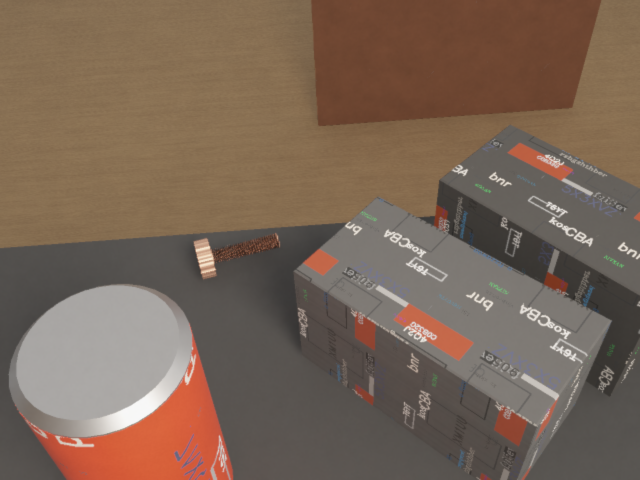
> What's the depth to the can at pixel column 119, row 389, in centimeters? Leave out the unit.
23.9
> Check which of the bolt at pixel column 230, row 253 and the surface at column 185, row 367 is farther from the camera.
bolt at pixel column 230, row 253
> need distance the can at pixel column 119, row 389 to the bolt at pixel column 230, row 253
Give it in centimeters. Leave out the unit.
19.4
